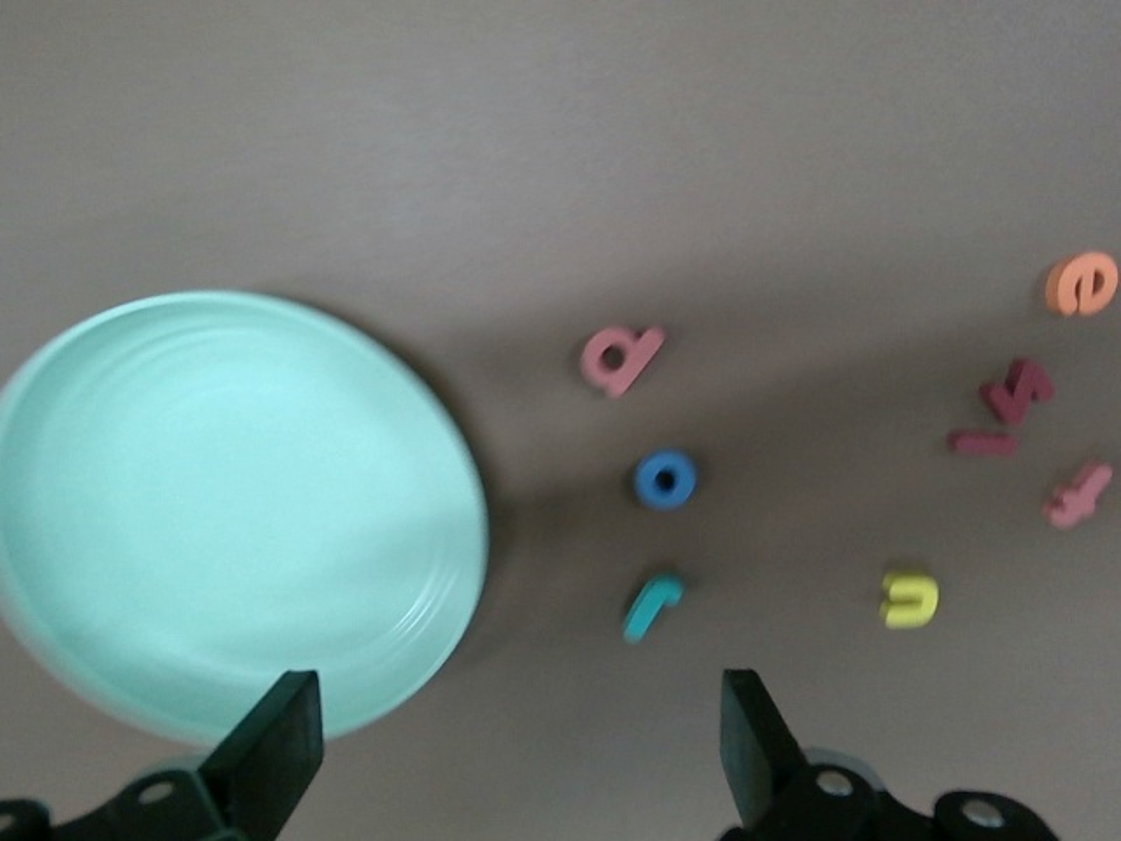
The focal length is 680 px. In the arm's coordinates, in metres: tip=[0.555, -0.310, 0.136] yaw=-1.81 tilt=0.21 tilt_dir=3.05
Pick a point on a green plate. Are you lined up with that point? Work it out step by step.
Green plate: pixel (242, 500)
Spot straight below the gripper: (531, 476)
Gap right in the picture ≈ -0.123 m
Gap up in the picture ≈ -0.004 m
Picture right, in the arm's axes = (cos(yaw), sin(yaw)) = (cos(-1.81), sin(-1.81)) = (-0.237, -0.972)
Picture up, in the arm's axes = (-sin(yaw), cos(yaw)) = (0.972, -0.237)
Move = gap right × picture right + gap up × picture up = -0.123 × (-0.237, -0.972) + (-0.004) × (0.972, -0.237) = (0.025, 0.121) m
Goal = tip + move = (0.555, -0.310) + (0.025, 0.121) = (0.580, -0.189) m
Distance to move = √(0.025² + 0.121²) = 0.124 m
Lined up (within 0.02 m)? 0.124 ≥ 0.02, so no
